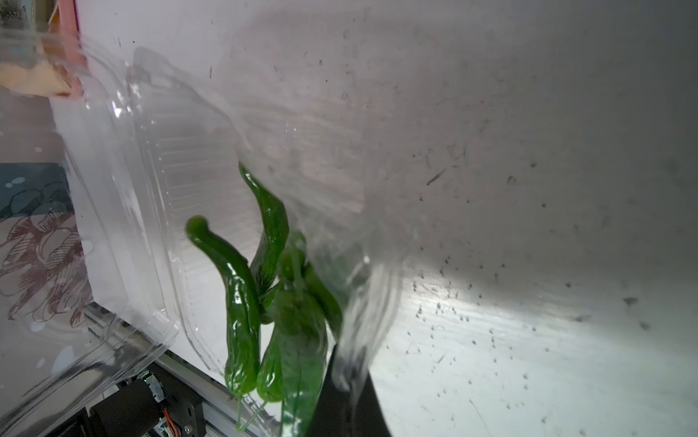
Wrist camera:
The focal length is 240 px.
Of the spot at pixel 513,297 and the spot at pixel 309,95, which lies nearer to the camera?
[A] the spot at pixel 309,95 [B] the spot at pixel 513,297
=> B
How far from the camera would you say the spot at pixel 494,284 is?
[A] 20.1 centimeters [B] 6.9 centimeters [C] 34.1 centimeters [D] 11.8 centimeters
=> D
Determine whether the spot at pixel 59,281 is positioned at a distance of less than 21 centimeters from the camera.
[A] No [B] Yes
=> A
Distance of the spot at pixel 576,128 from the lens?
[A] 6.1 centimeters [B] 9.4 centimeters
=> B
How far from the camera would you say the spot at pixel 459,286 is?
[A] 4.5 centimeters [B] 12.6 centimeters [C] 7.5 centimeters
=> B
